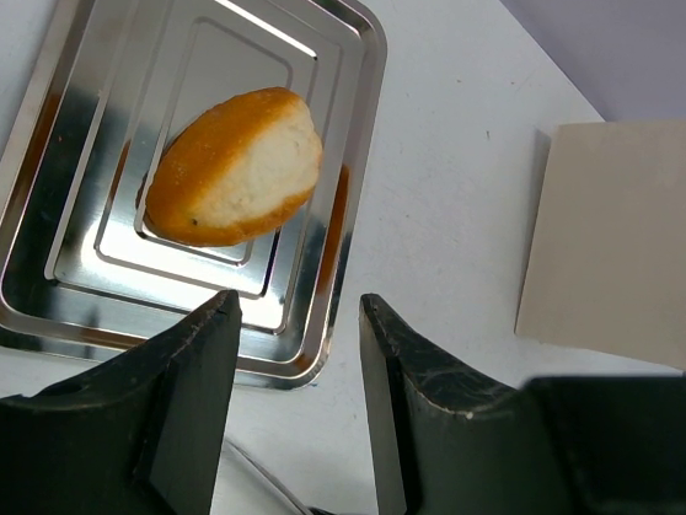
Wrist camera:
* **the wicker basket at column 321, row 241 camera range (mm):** No wicker basket in view.
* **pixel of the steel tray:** column 91, row 159
